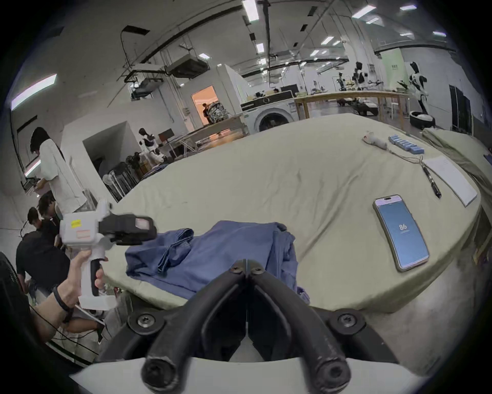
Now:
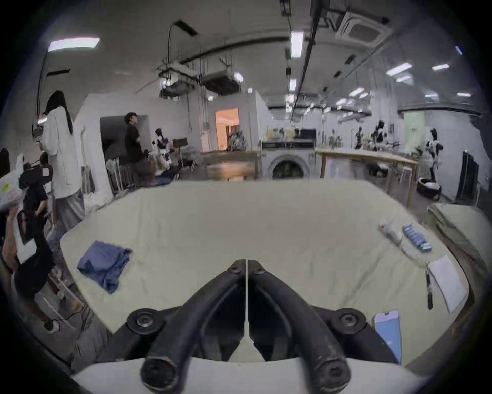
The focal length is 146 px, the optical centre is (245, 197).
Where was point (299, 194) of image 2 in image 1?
[282, 134]
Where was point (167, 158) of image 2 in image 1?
[158, 153]
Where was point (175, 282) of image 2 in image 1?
[181, 224]
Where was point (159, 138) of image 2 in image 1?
[145, 137]
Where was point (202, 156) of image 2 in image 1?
[188, 136]
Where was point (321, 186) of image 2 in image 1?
[304, 124]
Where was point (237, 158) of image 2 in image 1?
[223, 128]
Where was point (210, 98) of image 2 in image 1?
[181, 84]
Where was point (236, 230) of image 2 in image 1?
[228, 172]
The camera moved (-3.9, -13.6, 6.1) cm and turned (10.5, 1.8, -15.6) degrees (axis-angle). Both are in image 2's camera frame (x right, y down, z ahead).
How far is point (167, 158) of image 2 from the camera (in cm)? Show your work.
In image 1: (158, 153)
Lens distortion: too large to triangulate
Estimated depth: about 370.1 cm
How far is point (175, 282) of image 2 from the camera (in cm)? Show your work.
In image 1: (181, 224)
Lens distortion: too large to triangulate
Estimated depth: about 32.5 cm
